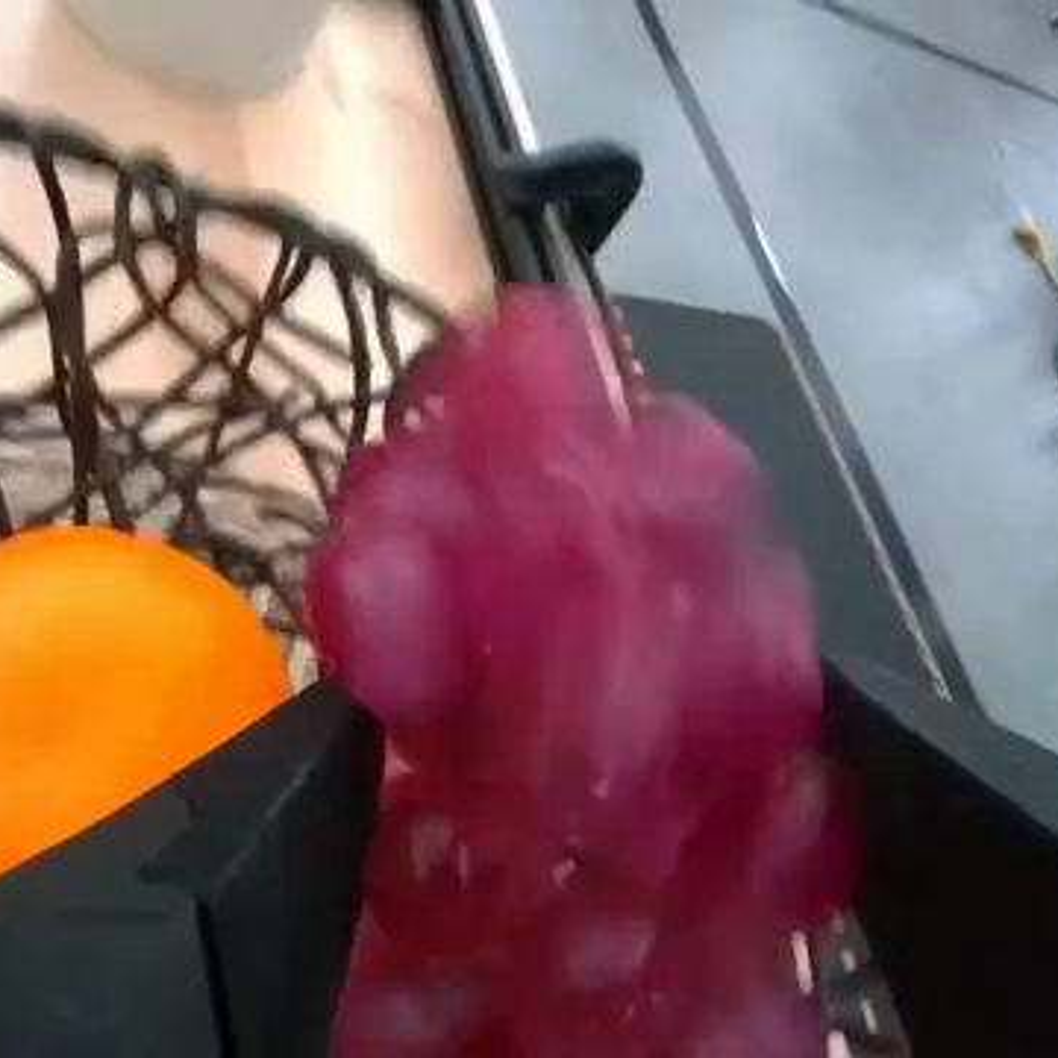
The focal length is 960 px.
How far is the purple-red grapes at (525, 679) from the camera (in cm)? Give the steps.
Physical span ≈ 4.5 cm
Edge pixels: (348, 689), (817, 663)
Span in the image = √((817 - 348)² + (689 - 663)²) = 470 px
Distance = focal length × physical span / span in the image = 960 × 4.5 / 470 = 9.2 cm
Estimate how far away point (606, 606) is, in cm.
8.6
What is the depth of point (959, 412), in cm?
249.6
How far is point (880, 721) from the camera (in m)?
0.086
